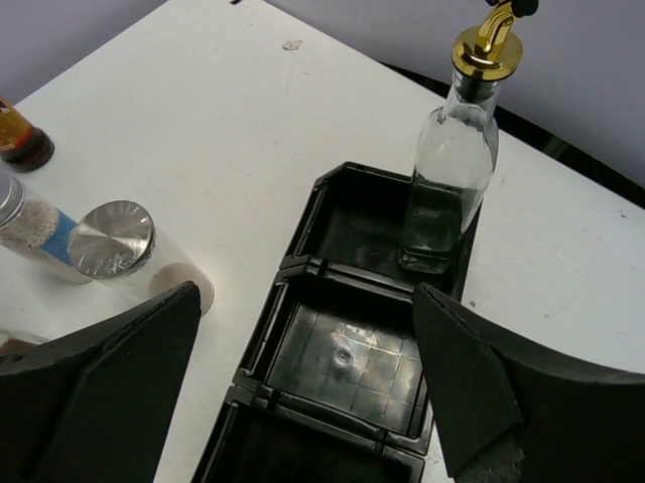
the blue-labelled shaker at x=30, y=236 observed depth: 37.5 cm
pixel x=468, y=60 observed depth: 20.8 cm
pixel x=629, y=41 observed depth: 37.6 cm
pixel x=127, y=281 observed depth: 31.4 cm
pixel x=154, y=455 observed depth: 10.9 cm
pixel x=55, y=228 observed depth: 39.4 cm
